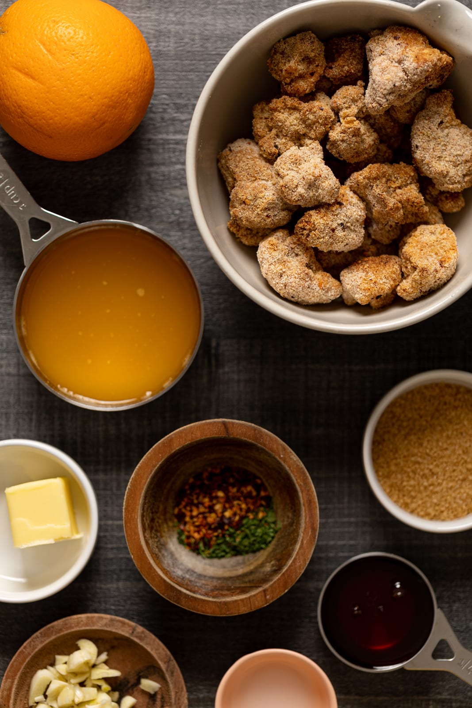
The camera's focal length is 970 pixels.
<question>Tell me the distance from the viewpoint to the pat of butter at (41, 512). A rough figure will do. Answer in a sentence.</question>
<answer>The photo places the pat of butter at (41, 512) at a depth of 465 mm.</answer>
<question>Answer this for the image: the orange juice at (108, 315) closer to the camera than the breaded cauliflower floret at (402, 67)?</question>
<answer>Nope.</answer>
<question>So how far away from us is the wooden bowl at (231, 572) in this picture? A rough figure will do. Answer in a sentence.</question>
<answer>The wooden bowl at (231, 572) lies at roughly 476 mm from the camera.</answer>
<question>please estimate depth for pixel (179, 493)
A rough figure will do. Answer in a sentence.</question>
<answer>From the lens, pixel (179, 493) is about 491 mm away.</answer>
